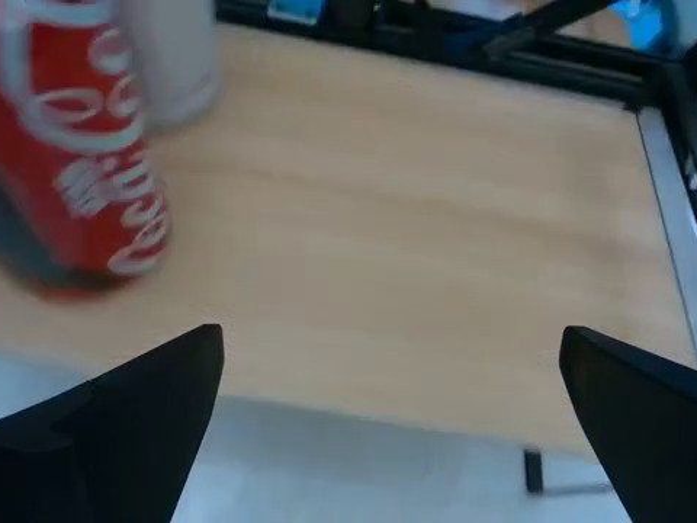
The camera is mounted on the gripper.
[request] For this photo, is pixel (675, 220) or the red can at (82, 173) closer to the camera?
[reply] the red can at (82, 173)
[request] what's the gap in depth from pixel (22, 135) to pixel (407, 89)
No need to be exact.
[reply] approximately 6 inches
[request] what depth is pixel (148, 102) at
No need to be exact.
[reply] approximately 7 inches
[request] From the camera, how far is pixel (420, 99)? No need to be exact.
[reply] approximately 10 inches
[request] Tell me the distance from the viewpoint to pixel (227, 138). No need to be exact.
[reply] approximately 9 inches
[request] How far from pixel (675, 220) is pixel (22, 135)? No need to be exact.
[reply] approximately 21 inches
